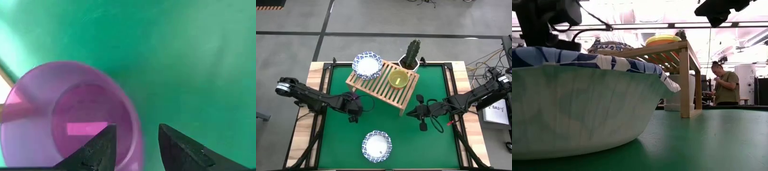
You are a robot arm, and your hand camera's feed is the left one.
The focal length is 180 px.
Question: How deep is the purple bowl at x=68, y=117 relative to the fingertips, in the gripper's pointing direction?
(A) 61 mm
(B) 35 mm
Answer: A

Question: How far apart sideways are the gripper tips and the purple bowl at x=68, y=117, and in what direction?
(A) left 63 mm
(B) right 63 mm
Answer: A

